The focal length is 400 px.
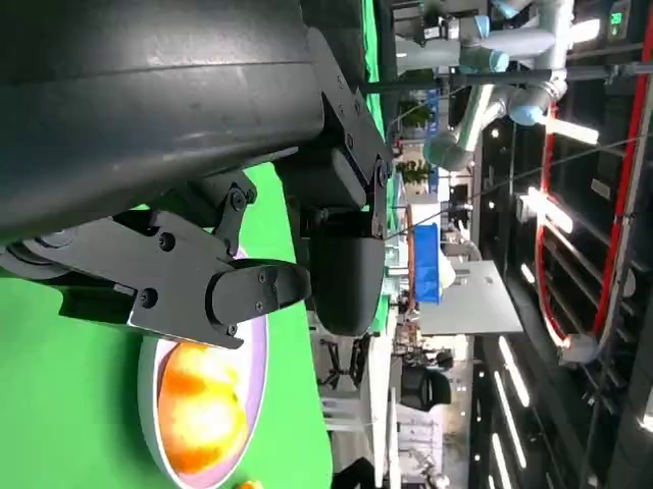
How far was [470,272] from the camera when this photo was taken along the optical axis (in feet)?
5.820

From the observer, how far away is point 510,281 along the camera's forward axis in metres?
6.058

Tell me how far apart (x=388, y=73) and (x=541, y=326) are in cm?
537.8

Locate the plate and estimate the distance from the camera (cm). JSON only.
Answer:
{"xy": [257, 372], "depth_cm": 41.8}

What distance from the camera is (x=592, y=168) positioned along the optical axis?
521.7 cm

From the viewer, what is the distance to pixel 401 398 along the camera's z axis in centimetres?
377.4

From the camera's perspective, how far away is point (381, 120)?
112.7cm

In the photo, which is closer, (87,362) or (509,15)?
(87,362)

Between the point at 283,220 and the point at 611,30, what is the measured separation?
569.9 centimetres

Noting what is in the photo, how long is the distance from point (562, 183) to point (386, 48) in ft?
17.336

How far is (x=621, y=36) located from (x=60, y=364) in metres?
5.968

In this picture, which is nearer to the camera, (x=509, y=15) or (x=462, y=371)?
(x=509, y=15)

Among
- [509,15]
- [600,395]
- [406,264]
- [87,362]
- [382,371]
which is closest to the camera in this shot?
[87,362]

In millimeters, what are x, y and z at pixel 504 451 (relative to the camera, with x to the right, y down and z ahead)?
(2313, 2774, 5332)

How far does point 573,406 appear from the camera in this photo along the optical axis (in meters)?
4.776

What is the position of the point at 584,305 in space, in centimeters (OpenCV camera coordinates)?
(333.6, 78.6, 526.7)

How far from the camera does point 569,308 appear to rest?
5.315m

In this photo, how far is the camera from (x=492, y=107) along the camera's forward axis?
171.4 cm
